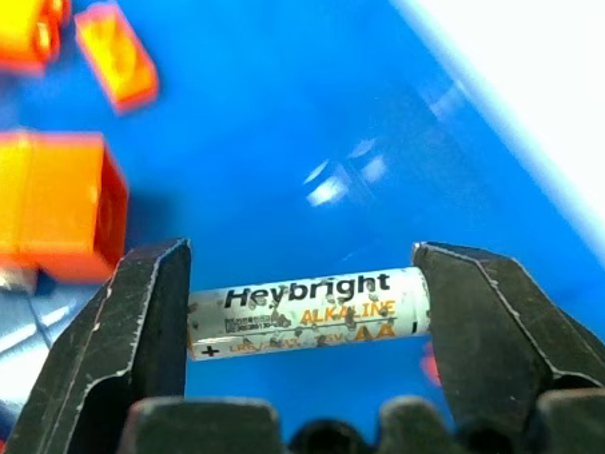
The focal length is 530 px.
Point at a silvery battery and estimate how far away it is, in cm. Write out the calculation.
Location: (306, 313)
Edges: (304, 280), (312, 348)
Size in the image = sqrt((312 - 304)^2 + (348 - 280)^2) = 68 px
True size ≈ 1.3 cm
Depth = focal length * true size / size in the image = 530 * 1.3 / 68 = 10.1 cm
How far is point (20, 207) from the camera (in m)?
0.129
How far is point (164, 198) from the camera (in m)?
0.163
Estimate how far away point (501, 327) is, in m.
0.073
